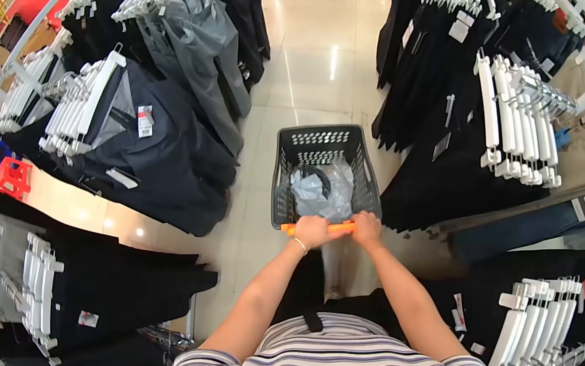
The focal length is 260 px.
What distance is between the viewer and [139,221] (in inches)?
68.48

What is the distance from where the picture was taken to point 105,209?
1.748 m

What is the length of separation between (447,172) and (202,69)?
1.097 m

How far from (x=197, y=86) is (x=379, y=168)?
1.151 m

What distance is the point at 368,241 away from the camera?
0.570 m

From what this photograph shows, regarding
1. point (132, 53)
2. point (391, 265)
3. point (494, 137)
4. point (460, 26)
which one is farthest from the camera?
point (132, 53)

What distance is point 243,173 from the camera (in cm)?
166.4

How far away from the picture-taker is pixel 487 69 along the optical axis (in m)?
0.397

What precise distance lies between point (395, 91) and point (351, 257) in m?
0.967

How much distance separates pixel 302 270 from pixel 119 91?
2.885 ft

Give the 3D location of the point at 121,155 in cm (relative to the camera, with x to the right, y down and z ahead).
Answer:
(-47.6, -7.1, 59.6)

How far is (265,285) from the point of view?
1.465 ft

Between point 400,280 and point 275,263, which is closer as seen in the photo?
point 400,280

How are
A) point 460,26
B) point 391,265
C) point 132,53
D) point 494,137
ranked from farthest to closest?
1. point 132,53
2. point 460,26
3. point 391,265
4. point 494,137

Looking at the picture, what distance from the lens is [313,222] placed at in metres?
0.622

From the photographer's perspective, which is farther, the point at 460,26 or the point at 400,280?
the point at 460,26

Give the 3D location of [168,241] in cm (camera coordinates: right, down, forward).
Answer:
(-84.4, 39.6, 157.7)

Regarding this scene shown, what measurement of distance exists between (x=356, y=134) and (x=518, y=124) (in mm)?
785

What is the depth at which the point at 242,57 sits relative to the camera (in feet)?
5.340

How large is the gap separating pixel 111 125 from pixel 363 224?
72.8cm

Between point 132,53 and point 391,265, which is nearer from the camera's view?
point 391,265

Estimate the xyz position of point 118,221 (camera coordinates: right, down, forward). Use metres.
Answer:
(-1.390, 0.312, 1.696)

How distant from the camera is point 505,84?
39.0 cm
